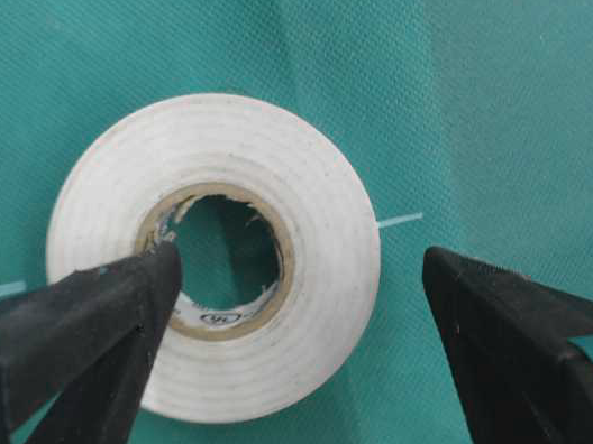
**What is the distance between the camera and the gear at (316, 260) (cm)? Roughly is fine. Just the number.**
No gear in this image.

